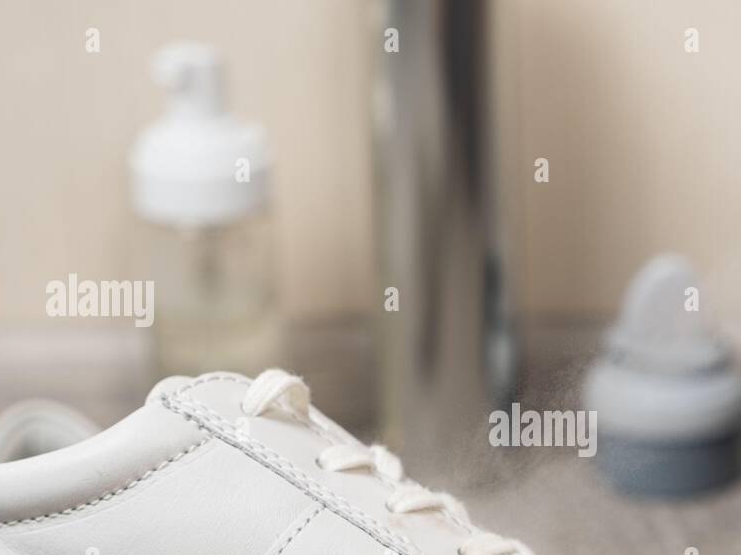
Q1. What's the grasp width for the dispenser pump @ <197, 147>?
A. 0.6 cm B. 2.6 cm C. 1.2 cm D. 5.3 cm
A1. D

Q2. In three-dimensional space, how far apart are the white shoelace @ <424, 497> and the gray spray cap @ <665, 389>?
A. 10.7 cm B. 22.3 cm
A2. B

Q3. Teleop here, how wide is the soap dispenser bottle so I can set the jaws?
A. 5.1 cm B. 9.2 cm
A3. A

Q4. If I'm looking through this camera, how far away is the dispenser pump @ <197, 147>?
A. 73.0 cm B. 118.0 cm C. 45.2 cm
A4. A

